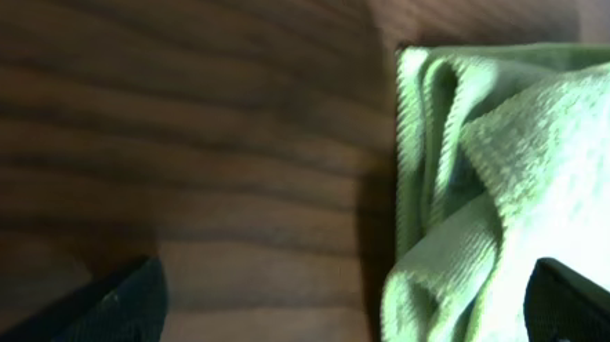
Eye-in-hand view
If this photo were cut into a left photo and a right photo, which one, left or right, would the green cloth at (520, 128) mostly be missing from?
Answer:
left
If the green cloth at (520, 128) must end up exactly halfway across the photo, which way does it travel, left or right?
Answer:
left
